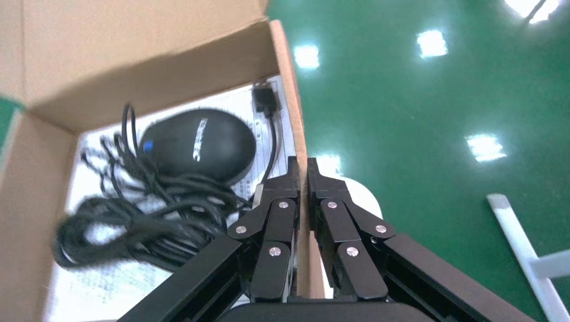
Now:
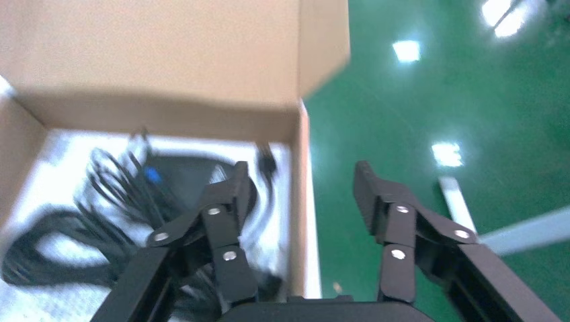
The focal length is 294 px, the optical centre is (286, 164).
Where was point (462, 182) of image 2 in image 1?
[512, 197]
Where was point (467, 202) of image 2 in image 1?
[521, 221]
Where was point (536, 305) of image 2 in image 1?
on the gripper
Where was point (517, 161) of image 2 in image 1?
out of view
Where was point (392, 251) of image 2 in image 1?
on the gripper
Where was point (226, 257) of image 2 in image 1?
on the gripper
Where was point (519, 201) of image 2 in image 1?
out of view
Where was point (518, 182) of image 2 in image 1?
out of view
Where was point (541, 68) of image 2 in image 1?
out of view
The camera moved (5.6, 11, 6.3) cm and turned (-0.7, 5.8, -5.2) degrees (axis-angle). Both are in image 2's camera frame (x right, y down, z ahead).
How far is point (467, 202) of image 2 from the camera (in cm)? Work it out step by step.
In image 1: (521, 221)
Lens distortion: small
Corrected for the turn = (521, 221) rotated by (0.7, -5.8, 5.2) degrees = (470, 232)
Disparity in y = 232 − 202 = 30 px
Pixels from centre = 232 − 164 = 68 px
Depth = (focal length × move down − pixels from centre × move ahead) ÷ disparity = (294 × 11 − 68 × 6.3) ÷ 30 = (3234 − 428.4) ÷ 30 = 2805.6 ÷ 30 = 93.5 cm
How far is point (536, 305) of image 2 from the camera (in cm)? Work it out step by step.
In image 1: it moves with the camera, so can't triangulate
Depth by eye ≈ 7.1 cm
